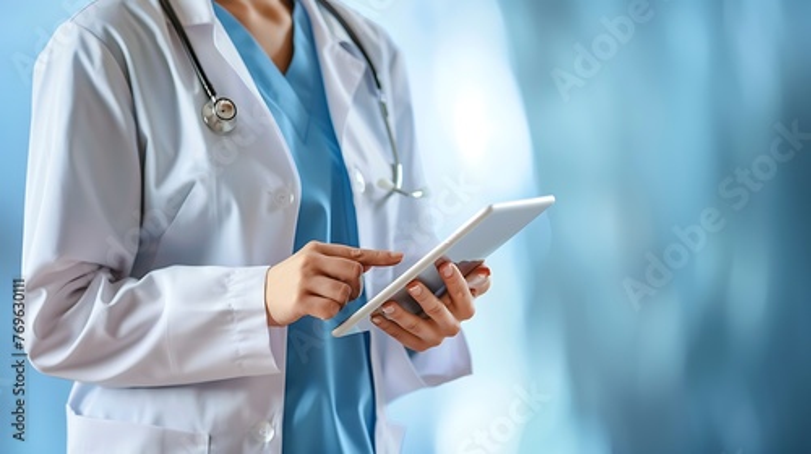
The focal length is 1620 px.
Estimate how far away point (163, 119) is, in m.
1.655
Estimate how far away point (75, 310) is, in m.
1.604
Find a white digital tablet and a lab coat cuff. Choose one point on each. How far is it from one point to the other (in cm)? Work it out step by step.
White digital tablet: pixel (454, 252), depth ≈ 160.6 cm
Lab coat cuff: pixel (252, 323), depth ≈ 162.3 cm
Gap across the image ≈ 21.5 cm
Depth gap = 162.3 − 160.6 = 1.7 cm
Distance = √(gap across the image² + depth gap²) = √(21.5² + 1.7²) = 21.6 cm
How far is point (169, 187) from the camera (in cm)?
163.8
